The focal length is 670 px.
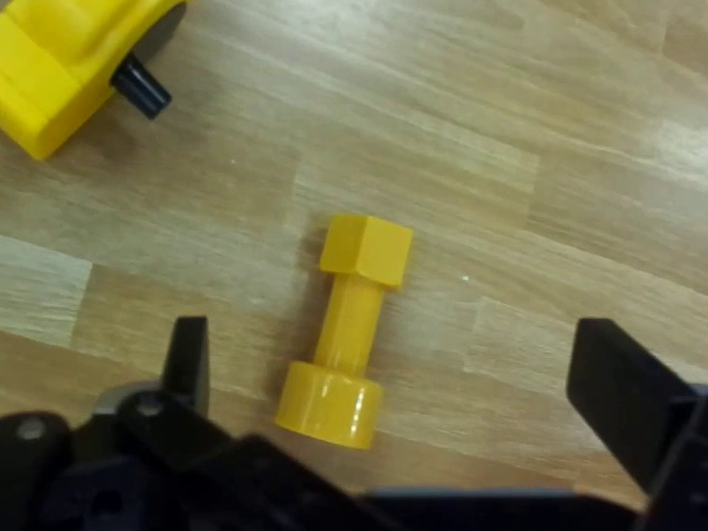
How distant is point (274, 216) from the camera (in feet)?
0.706

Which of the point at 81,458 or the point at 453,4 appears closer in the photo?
the point at 81,458

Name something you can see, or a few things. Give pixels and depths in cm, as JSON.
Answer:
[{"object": "dumbbell", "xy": [352, 321], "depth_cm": 20.2}]

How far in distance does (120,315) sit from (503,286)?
0.432ft

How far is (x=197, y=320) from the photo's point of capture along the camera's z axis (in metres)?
0.148

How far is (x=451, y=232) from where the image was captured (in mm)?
237

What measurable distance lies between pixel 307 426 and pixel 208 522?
0.343ft

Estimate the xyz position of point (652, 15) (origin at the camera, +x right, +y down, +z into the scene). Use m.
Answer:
(0.111, -0.095, 0.268)

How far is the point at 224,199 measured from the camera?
0.209 metres

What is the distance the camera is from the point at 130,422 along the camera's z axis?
107 millimetres

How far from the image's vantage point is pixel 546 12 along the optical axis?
0.828 ft

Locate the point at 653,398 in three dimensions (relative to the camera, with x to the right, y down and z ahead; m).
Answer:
(0.056, 0.025, 0.136)

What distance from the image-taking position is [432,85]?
0.236 m

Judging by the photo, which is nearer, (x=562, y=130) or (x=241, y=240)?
(x=241, y=240)

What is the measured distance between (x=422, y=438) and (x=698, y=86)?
172 mm

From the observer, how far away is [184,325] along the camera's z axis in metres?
0.146

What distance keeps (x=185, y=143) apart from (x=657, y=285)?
182mm

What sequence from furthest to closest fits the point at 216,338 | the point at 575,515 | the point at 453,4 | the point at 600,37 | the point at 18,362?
the point at 600,37 > the point at 453,4 > the point at 216,338 > the point at 18,362 > the point at 575,515
